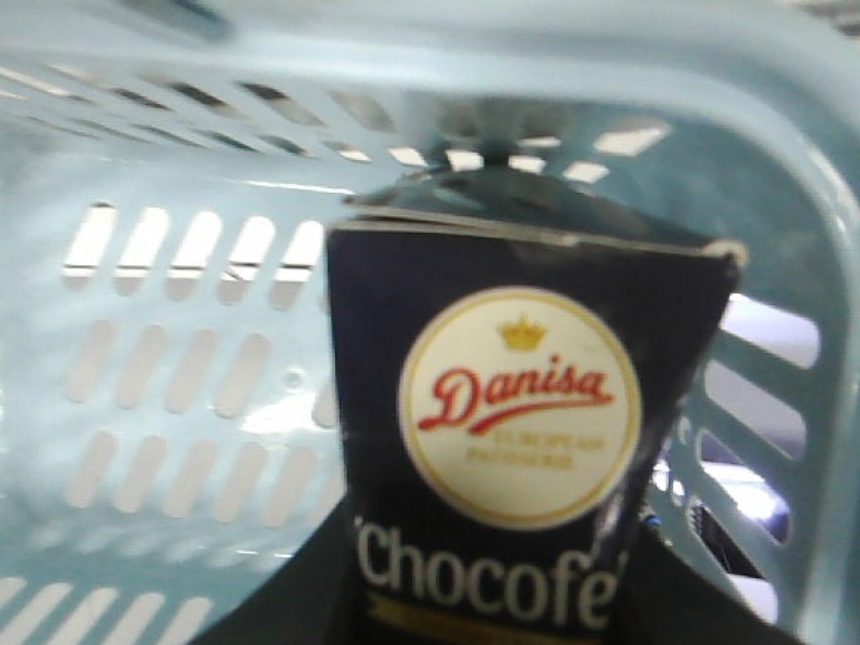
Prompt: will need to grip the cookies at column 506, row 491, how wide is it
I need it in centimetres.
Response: Something like 3.3 cm.

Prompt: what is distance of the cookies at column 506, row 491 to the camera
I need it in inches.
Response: Depth: 2.8 in.

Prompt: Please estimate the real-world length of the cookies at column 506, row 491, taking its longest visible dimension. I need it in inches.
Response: Approximately 2.3 in.

